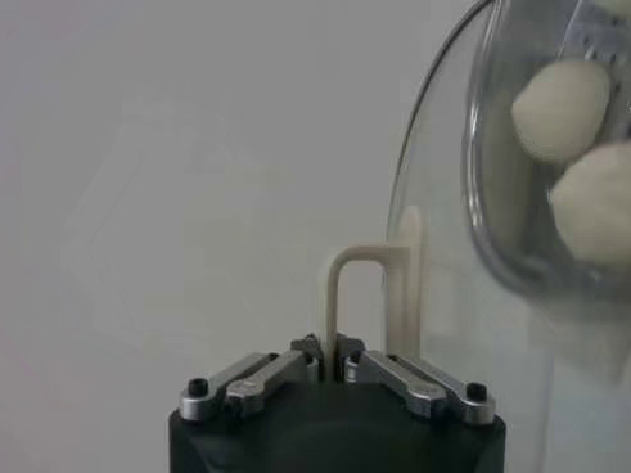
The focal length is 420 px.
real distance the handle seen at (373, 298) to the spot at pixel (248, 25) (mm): 397
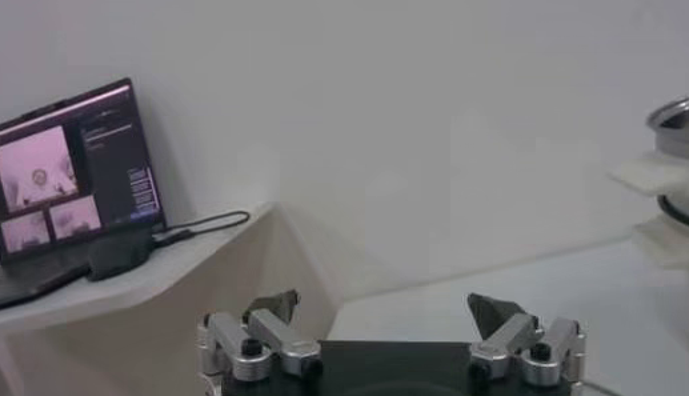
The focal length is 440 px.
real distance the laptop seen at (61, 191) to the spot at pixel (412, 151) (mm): 609
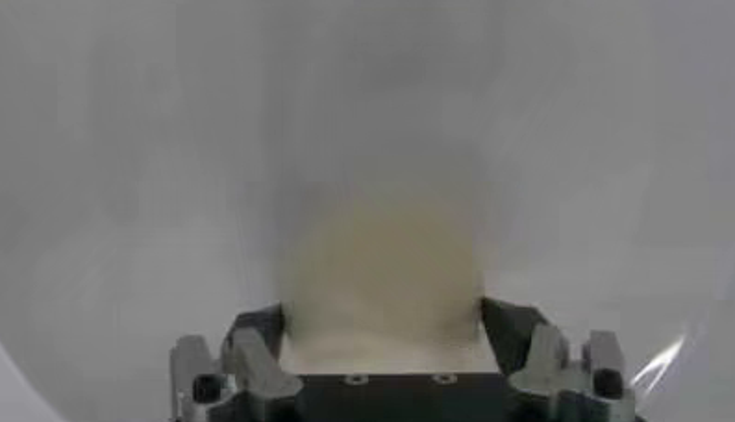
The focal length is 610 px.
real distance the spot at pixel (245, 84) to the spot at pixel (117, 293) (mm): 87
